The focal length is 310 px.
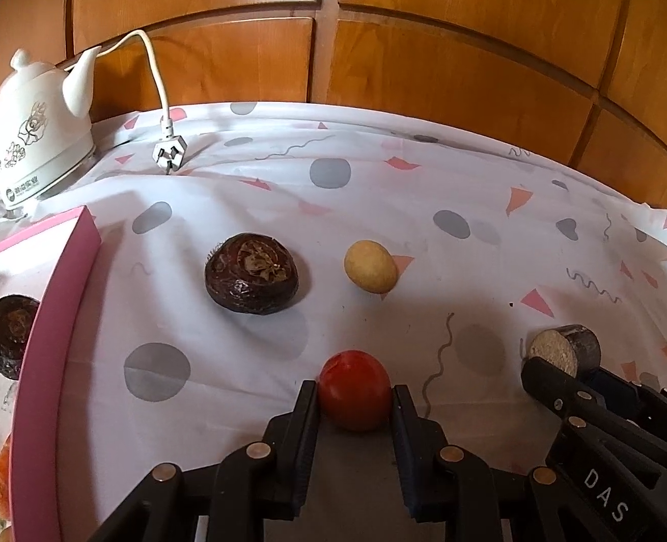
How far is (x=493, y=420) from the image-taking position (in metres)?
0.113

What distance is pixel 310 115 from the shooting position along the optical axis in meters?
0.326

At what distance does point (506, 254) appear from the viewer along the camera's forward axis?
0.209m

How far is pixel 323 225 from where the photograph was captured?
20.1cm

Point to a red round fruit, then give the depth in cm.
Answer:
(354, 396), 10.0 cm

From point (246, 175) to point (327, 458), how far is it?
206 millimetres

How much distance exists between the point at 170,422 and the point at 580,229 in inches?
14.21

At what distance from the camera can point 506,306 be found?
0.169m

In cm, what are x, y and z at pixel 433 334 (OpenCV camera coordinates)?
(4.9, 3.1, 14.7)

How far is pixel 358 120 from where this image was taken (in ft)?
1.101

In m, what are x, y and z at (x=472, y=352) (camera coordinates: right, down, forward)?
(0.069, 0.040, 0.141)

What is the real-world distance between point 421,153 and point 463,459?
11.94 inches

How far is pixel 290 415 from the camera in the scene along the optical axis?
92 millimetres

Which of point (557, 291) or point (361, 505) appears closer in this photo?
point (361, 505)

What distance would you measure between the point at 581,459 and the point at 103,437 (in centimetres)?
16.9

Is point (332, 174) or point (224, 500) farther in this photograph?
point (332, 174)

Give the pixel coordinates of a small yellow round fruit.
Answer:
(371, 266)

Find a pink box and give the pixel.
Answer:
(45,363)

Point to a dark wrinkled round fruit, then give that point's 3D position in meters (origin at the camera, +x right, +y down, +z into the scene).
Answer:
[252, 274], at (-0.036, 0.001, 0.136)

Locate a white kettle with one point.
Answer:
(32, 129)

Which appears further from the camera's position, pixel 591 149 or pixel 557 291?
pixel 591 149

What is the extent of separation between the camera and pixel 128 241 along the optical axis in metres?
0.170
